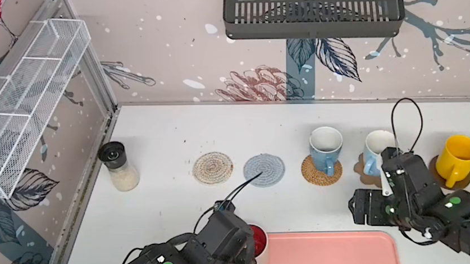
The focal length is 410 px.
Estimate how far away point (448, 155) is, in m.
0.98
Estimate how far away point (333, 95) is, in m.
1.26
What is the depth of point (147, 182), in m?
1.06
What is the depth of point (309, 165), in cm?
107.7
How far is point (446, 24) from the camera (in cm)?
108.9
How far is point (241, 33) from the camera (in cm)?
93.7
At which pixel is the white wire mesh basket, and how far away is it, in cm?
(59, 42), 93.9 cm
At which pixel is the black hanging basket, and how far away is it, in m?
(310, 9), 1.073 m
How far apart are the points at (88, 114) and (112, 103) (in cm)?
9.6
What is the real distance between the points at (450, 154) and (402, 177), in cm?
38.9
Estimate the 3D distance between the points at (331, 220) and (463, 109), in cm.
56.6
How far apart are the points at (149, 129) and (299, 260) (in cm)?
58.8
